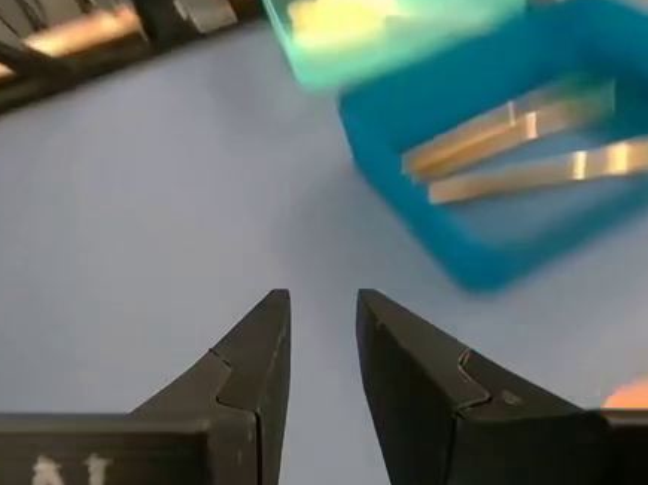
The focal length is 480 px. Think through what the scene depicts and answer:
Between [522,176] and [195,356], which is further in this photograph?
[522,176]

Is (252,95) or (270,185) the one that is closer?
(270,185)

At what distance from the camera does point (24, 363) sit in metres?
0.332

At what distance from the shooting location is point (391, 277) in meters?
0.339

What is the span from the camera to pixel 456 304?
320mm

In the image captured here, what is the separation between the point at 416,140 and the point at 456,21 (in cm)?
15.2

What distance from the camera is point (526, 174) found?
375 millimetres

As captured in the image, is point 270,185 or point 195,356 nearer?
point 195,356

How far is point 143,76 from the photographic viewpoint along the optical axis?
0.546 metres

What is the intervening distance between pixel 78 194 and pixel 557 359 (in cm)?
40.8

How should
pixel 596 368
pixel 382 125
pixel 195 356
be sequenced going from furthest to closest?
pixel 382 125 → pixel 195 356 → pixel 596 368

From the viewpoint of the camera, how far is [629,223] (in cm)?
33.8

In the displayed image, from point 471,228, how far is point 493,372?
294mm

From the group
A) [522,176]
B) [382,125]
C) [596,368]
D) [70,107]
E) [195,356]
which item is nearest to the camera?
[596,368]

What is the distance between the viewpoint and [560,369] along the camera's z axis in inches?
11.32

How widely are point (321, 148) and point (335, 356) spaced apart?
0.197m

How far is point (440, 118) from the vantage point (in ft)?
1.401

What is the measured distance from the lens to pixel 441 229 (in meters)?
0.304

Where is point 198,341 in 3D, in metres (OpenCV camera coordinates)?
(-0.086, 0.068, 0.327)

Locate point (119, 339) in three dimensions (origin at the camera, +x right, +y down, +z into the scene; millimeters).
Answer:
(-145, 69, 334)

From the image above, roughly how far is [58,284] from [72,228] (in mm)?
60

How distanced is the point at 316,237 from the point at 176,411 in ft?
1.026

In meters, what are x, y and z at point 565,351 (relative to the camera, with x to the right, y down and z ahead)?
(0.140, 0.064, 0.293)
